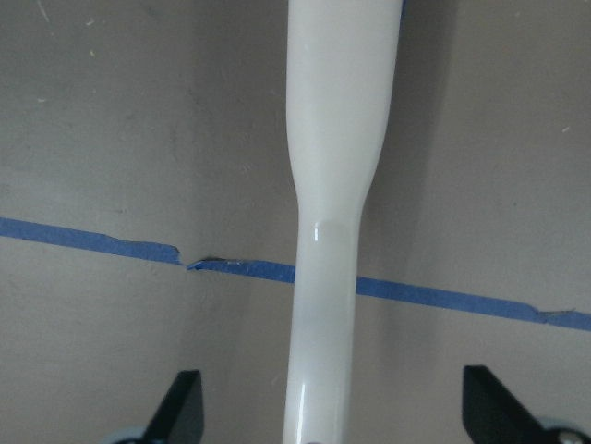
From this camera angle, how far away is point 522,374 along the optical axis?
23.7 cm

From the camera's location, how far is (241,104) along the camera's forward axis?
20.1cm

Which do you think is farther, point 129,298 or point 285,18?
point 129,298

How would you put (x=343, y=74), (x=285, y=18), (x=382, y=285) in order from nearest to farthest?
1. (x=343, y=74)
2. (x=285, y=18)
3. (x=382, y=285)

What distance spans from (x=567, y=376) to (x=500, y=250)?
0.087 meters

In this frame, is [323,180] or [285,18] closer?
[323,180]

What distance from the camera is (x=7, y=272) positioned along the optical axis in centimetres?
22.5

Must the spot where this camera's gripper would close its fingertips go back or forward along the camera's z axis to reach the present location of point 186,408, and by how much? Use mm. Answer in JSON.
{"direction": "back", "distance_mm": 36}

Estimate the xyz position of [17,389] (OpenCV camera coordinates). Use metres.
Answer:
(-0.160, 0.095, 0.243)

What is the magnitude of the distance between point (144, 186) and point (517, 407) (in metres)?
0.179

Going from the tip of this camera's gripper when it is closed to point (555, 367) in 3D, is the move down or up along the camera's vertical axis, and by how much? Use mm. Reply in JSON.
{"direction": "down", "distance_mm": 22}

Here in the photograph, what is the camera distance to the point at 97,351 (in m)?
0.236

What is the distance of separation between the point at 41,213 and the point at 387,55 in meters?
0.182

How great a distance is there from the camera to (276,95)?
200 millimetres

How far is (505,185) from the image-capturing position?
20.9 cm

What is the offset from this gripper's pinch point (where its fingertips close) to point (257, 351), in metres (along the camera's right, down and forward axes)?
(-0.034, 0.013, 0.075)

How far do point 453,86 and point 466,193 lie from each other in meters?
0.051

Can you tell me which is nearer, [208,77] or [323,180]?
[323,180]

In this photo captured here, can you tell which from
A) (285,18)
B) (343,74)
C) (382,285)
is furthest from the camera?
(382,285)

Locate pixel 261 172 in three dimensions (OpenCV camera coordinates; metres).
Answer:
(-0.017, -0.025, 0.210)

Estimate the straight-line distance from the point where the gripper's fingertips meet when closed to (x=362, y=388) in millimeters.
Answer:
90

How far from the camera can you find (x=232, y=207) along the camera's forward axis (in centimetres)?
21.4

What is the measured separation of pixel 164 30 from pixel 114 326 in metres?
0.153

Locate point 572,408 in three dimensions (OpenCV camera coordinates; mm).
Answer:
(157, 105, 242)

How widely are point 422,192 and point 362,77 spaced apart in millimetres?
81

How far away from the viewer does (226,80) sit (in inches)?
7.82

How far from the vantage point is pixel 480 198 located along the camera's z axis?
211mm
